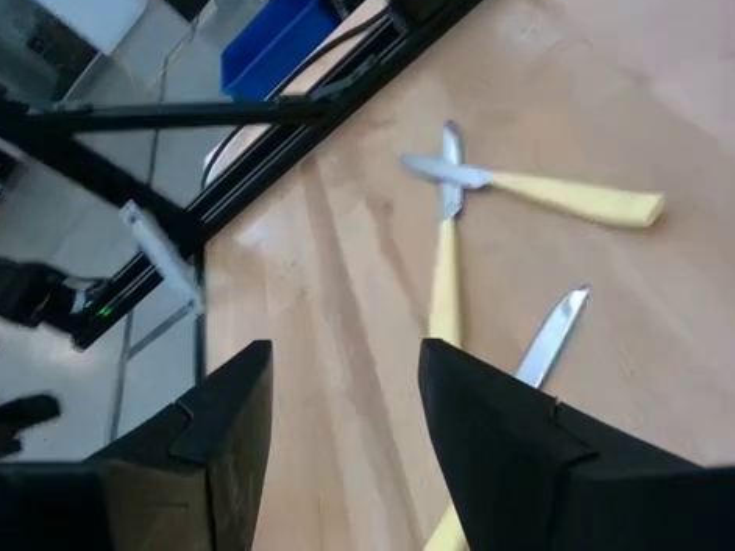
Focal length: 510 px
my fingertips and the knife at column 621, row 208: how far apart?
approx. 0.248 m
